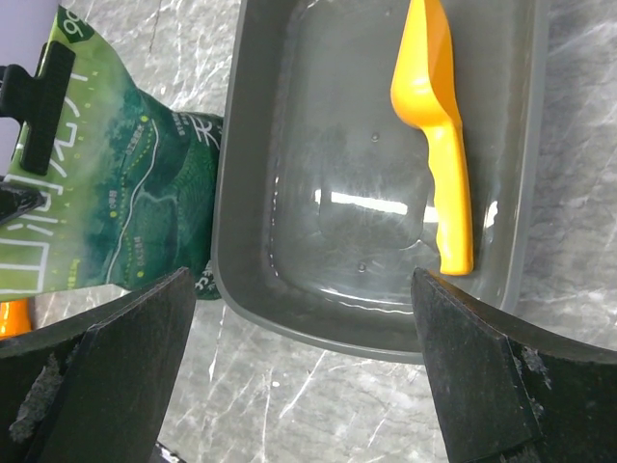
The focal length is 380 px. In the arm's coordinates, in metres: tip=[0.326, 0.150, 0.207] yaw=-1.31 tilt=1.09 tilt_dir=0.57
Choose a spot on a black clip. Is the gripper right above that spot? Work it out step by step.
Black clip: pixel (33, 100)
Spot straight below the gripper: (430, 276)
Error right in the picture ≈ -0.220 m
Error up in the picture ≈ 0.124 m
Picture right, in the arm's axes = (cos(yaw), sin(yaw)) = (cos(-1.31), sin(-1.31)) = (0.258, -0.966)
Picture up, in the arm's axes = (-sin(yaw), cos(yaw)) = (0.966, 0.258)
Move = error right × picture right + error up × picture up = -0.220 × (0.258, -0.966) + 0.124 × (0.966, 0.258) = (0.063, 0.245) m
Target = tip + move = (0.326, 0.150) + (0.063, 0.245) = (0.389, 0.395) m
Length of the move = √(0.063² + 0.245²) = 0.253 m
Lined up (within 0.02 m)? 0.253 ≥ 0.02, so no
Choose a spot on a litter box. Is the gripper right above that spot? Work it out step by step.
Litter box: pixel (326, 217)
Spot straight below the gripper: (430, 276)
Error right in the picture ≈ -0.096 m
Error up in the picture ≈ 0.058 m
Picture right, in the arm's axes = (cos(yaw), sin(yaw)) = (cos(-1.31), sin(-1.31)) = (0.258, -0.966)
Picture up, in the arm's axes = (-sin(yaw), cos(yaw)) = (0.966, 0.258)
Move = error right × picture right + error up × picture up = -0.096 × (0.258, -0.966) + 0.058 × (0.966, 0.258) = (0.031, 0.108) m
Target = tip + move = (0.326, 0.150) + (0.031, 0.108) = (0.357, 0.258) m
Length of the move = √(0.031² + 0.108²) = 0.112 m
Lined up (within 0.02 m)? 0.112 ≥ 0.02, so no
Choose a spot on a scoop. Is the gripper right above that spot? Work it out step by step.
Scoop: pixel (422, 95)
Spot straight below the gripper: (430, 276)
Error right in the picture ≈ 0.015 m (measured parallel to the ground, though from here the point appears left of the landing spot)
Error up in the picture ≈ 0.130 m
Picture right, in the arm's axes = (cos(yaw), sin(yaw)) = (cos(-1.31), sin(-1.31)) = (0.258, -0.966)
Picture up, in the arm's axes = (-sin(yaw), cos(yaw)) = (0.966, 0.258)
Move = error right × picture right + error up × picture up = 0.015 × (0.258, -0.966) + 0.130 × (0.966, 0.258) = (0.129, 0.019) m
Target = tip + move = (0.326, 0.150) + (0.129, 0.019) = (0.455, 0.169) m
Length of the move = √(0.129² + 0.019²) = 0.130 m
Lined up (within 0.02 m)? 0.130 ≥ 0.02, so no
